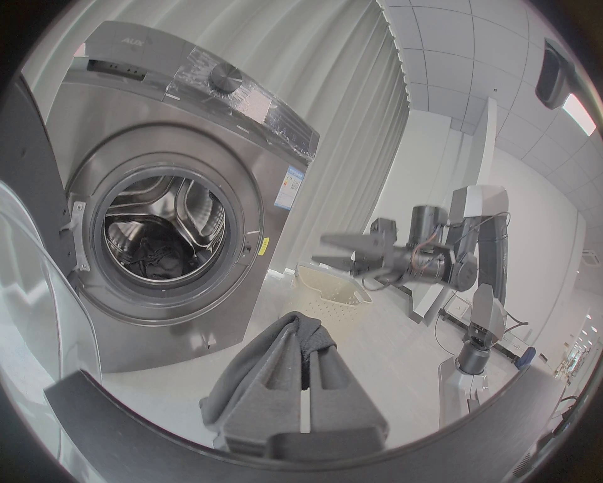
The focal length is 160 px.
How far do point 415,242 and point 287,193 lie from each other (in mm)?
326

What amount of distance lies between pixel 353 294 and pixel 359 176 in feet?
4.08

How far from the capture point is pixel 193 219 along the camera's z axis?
54.7 centimetres

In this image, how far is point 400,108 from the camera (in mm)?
1633

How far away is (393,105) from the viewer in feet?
4.80

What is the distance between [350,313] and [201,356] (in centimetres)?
64.1

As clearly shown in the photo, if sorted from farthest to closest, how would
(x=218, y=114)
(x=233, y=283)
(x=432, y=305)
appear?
(x=432, y=305)
(x=233, y=283)
(x=218, y=114)

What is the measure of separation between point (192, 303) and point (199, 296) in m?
0.03

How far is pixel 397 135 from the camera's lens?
1.90 metres

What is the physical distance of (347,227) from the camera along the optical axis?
1.93 meters

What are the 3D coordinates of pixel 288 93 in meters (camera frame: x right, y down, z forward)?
(-0.068, -0.796, 0.691)

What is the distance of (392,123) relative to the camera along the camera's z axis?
1.61m

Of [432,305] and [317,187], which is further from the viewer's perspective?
[432,305]

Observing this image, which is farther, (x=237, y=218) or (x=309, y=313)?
(x=309, y=313)

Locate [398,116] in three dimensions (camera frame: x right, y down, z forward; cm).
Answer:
(133.2, -171.4, 167.4)

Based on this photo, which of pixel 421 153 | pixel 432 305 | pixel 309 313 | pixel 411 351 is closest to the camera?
pixel 309 313

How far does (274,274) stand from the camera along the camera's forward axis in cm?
131.0

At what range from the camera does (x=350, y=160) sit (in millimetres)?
1335

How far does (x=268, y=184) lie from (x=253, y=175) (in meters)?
0.05

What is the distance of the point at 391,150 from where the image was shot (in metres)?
1.96

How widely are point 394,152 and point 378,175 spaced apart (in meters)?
0.63

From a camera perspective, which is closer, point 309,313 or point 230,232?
point 230,232

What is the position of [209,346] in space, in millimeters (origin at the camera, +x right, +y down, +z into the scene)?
(-322, 372, 470)
